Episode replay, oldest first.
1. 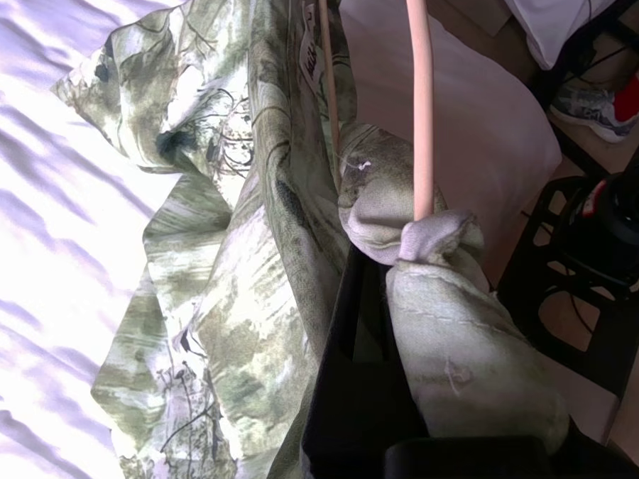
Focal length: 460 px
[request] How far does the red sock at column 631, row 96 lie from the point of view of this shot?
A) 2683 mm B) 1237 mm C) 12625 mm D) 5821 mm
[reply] B
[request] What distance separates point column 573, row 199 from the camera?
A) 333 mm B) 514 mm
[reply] B
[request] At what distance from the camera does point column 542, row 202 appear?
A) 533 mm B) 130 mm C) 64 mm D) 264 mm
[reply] A
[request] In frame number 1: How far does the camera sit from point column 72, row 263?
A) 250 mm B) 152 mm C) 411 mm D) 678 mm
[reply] C
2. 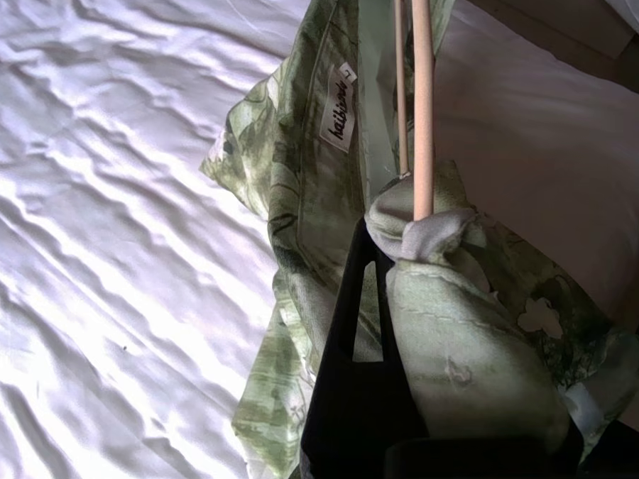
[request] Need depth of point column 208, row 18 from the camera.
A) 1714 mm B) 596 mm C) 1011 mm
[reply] B
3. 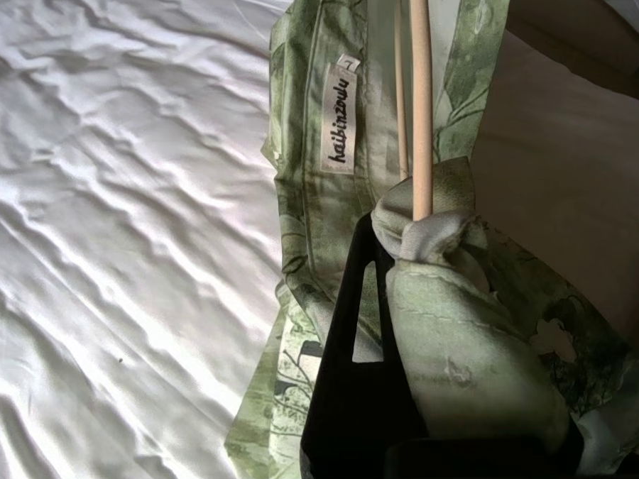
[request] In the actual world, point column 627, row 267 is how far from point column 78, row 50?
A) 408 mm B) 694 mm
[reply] B
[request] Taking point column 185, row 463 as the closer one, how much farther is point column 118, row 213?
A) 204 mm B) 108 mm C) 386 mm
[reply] B
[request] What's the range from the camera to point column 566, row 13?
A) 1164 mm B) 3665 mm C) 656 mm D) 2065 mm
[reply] A
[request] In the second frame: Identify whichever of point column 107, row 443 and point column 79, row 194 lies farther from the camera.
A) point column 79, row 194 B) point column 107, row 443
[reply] A
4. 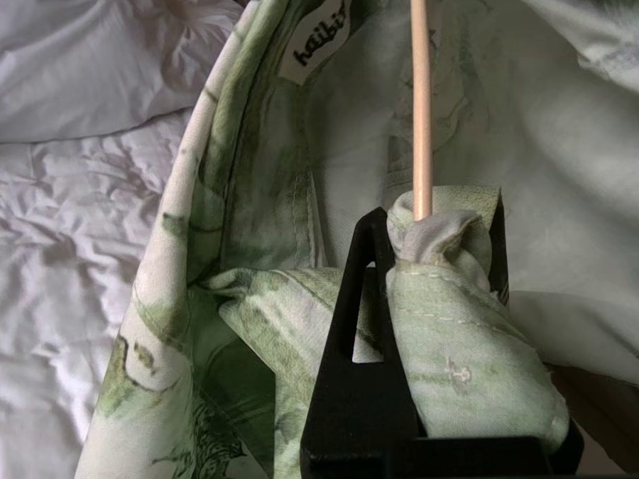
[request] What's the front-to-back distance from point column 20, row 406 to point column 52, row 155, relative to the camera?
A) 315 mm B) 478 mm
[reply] A
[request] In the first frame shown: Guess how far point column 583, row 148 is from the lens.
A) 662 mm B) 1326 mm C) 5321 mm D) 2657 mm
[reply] B
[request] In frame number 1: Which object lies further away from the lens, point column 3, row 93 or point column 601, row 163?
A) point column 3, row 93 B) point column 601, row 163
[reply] B
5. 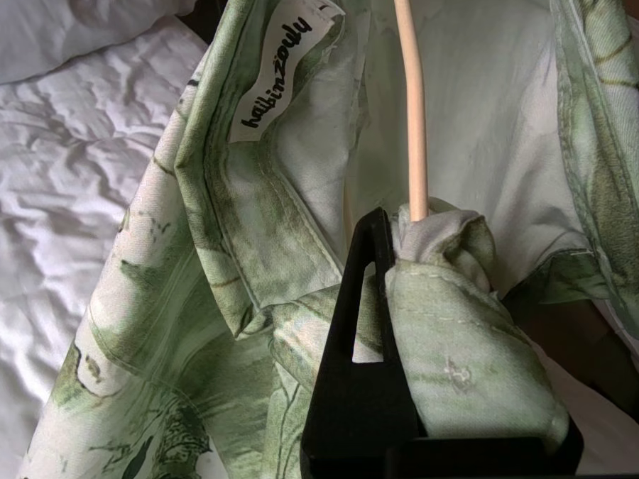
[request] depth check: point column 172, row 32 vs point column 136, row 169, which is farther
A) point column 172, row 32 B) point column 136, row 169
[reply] A
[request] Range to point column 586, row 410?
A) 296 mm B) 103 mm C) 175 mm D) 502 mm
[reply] D
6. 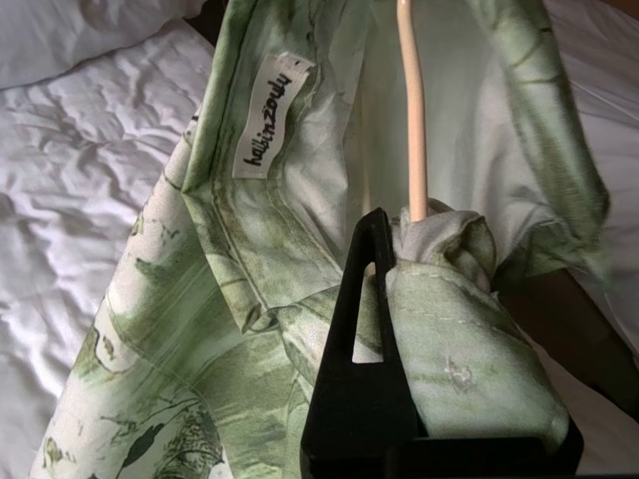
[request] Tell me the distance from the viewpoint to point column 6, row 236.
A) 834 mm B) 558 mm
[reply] B
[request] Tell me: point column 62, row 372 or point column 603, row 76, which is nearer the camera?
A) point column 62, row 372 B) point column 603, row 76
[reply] A
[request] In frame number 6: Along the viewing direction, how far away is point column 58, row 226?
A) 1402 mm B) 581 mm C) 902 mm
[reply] B
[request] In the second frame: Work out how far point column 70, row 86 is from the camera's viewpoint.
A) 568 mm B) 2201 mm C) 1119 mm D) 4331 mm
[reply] A
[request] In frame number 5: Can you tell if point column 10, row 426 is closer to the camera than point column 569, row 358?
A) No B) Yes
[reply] B
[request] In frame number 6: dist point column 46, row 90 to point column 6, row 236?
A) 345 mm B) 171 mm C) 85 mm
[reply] A
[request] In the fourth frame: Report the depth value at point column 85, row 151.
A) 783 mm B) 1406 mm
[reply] A
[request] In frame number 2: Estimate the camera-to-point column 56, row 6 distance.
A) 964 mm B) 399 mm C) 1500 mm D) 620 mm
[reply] D
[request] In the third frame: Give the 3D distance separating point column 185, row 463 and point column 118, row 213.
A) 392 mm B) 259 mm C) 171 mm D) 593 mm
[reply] B
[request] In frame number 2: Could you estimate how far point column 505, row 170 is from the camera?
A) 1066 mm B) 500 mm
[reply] B
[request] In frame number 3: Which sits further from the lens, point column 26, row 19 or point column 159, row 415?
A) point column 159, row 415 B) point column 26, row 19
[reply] B
